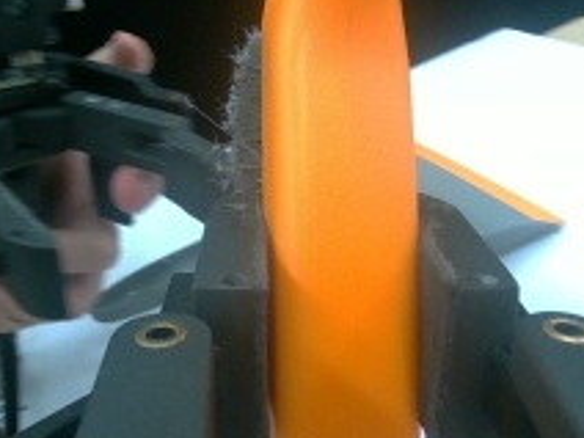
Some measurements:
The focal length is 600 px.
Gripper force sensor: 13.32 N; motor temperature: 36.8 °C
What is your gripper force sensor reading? 13.32 N
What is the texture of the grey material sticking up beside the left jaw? Fuzzy and bristly
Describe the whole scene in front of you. Your two dark jaws are on either side of a smooth, upright orange object, with a grey bristly patch along its left side. On the left, a hand is holding a dark mechanical device, slightly out of focus. Behind are white surfaces, a grey shape with an orange edge, and a dark area at the top.
So how far away from us is point (73, 205) in this picture in centimetres? Leave out the unit. 23.5
Judging from the image, how far is point (491, 174) from point (431, 89) in centimetres? Leave out the unit. 15.1
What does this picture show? It shows a close view of an orange object between two dark gripper jaws, with a hand holding a dark device in the blurry background.
Is the point at (337, 194) more in the foreground than point (417, 97)? Write 1 for yes and 0 for no. 1
